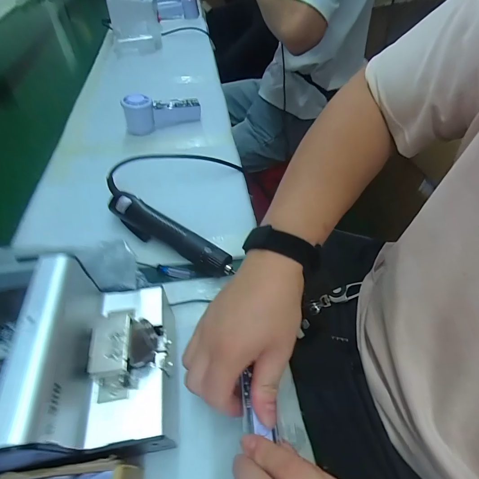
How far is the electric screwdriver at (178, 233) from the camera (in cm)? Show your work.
Edge pixels: (110, 198), (233, 273)
Real size across the view ≈ 19.4 cm
Apparent size = √((233 - 110)² + (273 - 198)²) = 144 px
Focal length ≈ 290 px
Depth = focal length × real size / apparent size = 290 × 19.4 / 144 = 39.1 cm
